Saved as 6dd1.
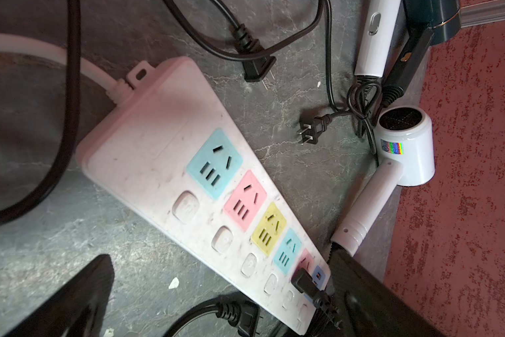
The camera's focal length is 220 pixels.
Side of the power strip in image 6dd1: left.
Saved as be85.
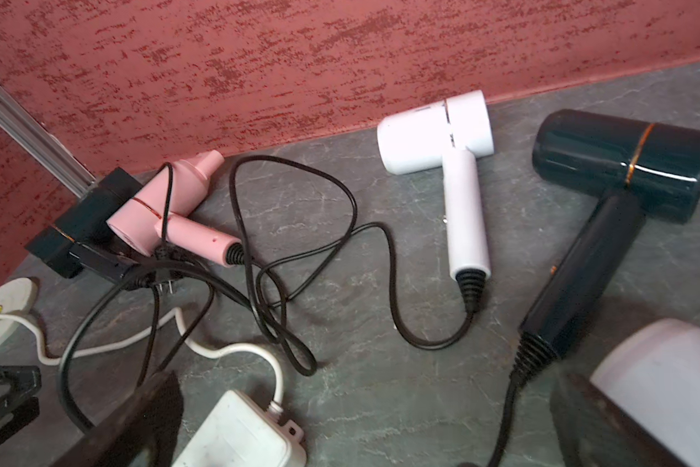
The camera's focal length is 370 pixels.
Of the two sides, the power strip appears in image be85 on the left.
